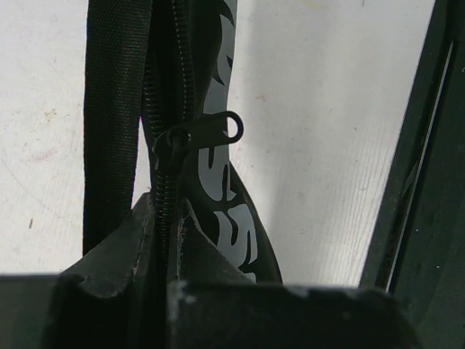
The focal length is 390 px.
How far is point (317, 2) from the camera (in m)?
0.359
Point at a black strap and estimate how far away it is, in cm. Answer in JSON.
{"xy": [120, 5], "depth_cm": 11.3}
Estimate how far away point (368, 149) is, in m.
0.349
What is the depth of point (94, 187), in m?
0.122
